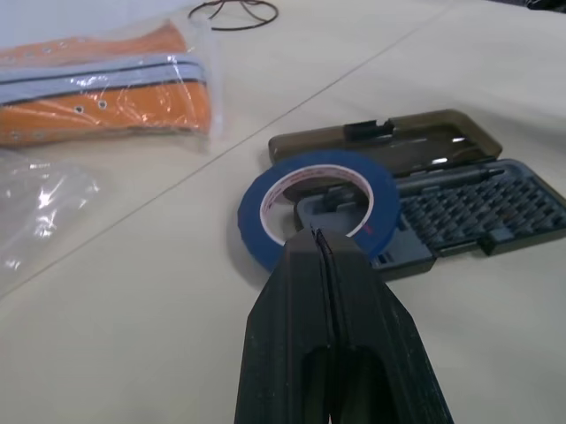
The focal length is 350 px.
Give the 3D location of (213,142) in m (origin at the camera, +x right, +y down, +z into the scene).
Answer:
(-0.067, -0.067, 0.329)

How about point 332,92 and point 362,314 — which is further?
point 332,92

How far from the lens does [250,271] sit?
0.228 metres

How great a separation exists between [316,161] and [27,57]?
0.313m

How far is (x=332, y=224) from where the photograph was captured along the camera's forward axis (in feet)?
0.798

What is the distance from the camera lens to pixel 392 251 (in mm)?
227

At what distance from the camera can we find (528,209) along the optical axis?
248mm

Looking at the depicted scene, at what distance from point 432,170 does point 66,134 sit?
1.023ft

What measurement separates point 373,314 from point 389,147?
267 millimetres

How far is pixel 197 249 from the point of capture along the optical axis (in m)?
0.241

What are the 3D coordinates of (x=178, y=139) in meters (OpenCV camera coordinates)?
(-0.102, -0.071, 0.335)

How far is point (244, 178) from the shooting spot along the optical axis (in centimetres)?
29.3

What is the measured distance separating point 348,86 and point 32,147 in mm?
328

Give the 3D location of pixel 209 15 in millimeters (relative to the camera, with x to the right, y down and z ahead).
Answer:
(-125, -332, 575)

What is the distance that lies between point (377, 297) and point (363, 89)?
37.4 centimetres

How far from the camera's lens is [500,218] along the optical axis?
0.803ft

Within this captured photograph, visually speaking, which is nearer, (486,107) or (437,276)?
(437,276)

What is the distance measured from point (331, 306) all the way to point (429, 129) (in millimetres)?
308

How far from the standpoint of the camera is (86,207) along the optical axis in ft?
0.885

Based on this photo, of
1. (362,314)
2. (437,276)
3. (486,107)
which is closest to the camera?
(362,314)

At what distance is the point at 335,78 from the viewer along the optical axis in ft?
1.364

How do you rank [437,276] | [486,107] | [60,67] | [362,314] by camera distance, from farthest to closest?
[486,107], [60,67], [437,276], [362,314]

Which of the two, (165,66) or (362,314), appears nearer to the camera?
(362,314)
